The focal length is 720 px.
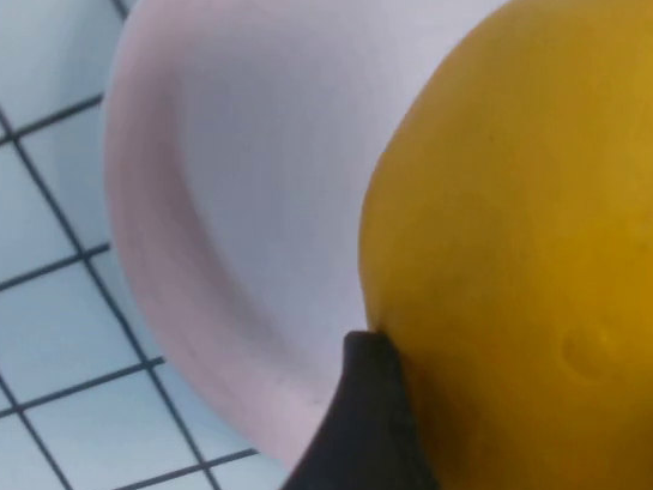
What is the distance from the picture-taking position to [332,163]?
0.658 ft

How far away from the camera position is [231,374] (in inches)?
8.75

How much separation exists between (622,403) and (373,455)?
2.7 centimetres

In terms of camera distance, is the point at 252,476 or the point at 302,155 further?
the point at 252,476

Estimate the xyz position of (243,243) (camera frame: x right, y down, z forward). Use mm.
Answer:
(-24, 0, 211)

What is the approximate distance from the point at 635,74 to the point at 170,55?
135 millimetres

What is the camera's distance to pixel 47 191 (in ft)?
0.707

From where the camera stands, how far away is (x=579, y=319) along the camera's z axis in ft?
0.259

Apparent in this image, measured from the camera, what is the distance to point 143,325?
227 mm

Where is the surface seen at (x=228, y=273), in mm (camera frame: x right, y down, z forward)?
(-29, 9, 214)

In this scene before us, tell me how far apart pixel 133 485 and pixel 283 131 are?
0.135 meters

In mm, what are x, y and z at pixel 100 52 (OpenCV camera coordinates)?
(-63, -54, 201)

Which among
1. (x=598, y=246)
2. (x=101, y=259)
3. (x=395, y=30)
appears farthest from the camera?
(x=101, y=259)

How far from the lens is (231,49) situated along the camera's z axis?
7.50 inches

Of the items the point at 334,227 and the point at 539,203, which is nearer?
the point at 539,203

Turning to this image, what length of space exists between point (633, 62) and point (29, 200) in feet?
0.605

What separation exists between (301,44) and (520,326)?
127 millimetres

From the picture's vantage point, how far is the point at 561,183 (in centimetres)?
8.0

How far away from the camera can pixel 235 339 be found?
0.722ft

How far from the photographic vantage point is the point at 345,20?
187 mm

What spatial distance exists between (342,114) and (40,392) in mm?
137

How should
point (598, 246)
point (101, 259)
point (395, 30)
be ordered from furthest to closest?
point (101, 259) → point (395, 30) → point (598, 246)
